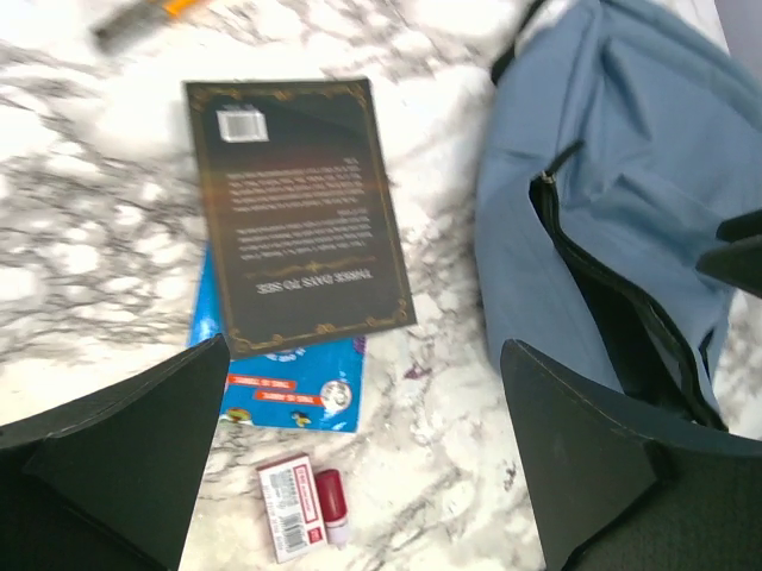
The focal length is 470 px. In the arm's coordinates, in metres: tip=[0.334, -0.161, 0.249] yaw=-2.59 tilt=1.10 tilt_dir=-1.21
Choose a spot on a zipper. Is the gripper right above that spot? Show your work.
Zipper: pixel (543, 190)
Spot straight below the gripper: (273, 368)
Error right in the image: about 0.206 m
Error up in the image: about 0.148 m
Image right, in the arm's axes = (cos(yaw), sin(yaw)) = (cos(-2.59), sin(-2.59)) = (-0.852, -0.524)
Image up, in the arm's axes = (-sin(yaw), cos(yaw)) = (0.524, -0.852)
Move = error right * image right + error up * image up = 0.206 * (-0.852, -0.524) + 0.148 * (0.524, -0.852) = (-0.098, -0.234) m
New position = tip + move = (0.334, -0.161) + (-0.098, -0.234) = (0.236, -0.395) m
Distance to move = sqrt((-0.098)^2 + (-0.234)^2) = 0.254 m
Lined up (within 0.02 m)? 0.254 >= 0.02, so no
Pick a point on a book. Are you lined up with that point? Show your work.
Book: pixel (311, 273)
Spot straight below the gripper: (273, 368)
Error right in the image: about 0.022 m
Error up in the image: about 0.071 m
Image right, in the arm's axes = (cos(yaw), sin(yaw)) = (cos(-2.59), sin(-2.59)) = (-0.852, -0.524)
Image up, in the arm's axes = (-sin(yaw), cos(yaw)) = (0.524, -0.852)
Move = error right * image right + error up * image up = 0.022 * (-0.852, -0.524) + 0.071 * (0.524, -0.852) = (0.018, -0.072) m
New position = tip + move = (0.334, -0.161) + (0.018, -0.072) = (0.352, -0.233) m
Distance to move = sqrt(0.018^2 + (-0.072)^2) = 0.074 m
Lined up (within 0.02 m)? 0.074 >= 0.02, so no
